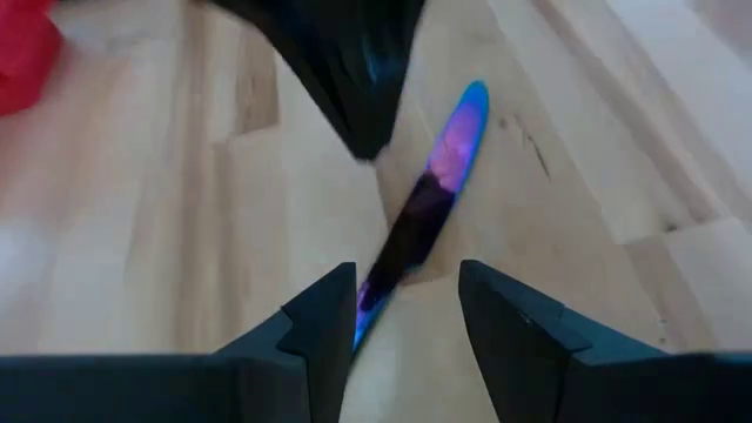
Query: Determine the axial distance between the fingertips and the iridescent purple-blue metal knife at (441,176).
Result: roughly 75 mm
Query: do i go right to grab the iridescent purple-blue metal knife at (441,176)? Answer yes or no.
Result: yes
